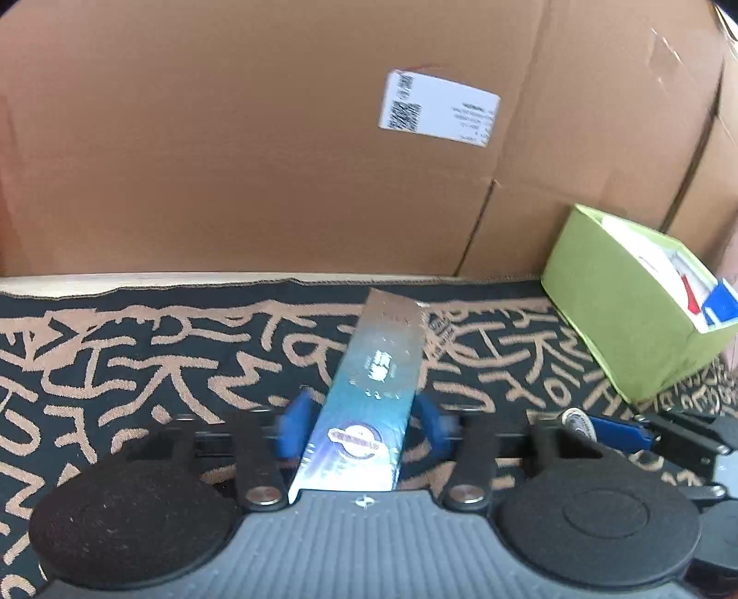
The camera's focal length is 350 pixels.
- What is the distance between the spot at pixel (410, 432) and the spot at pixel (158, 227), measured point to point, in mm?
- 202 millimetres
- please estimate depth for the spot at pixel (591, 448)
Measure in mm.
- 72 millimetres
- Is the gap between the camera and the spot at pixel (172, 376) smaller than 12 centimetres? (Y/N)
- N
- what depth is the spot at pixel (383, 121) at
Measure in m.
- 0.188 metres
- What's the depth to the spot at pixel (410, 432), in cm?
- 16.2 centimetres
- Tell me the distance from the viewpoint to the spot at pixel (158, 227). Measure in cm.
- 19.7 centimetres
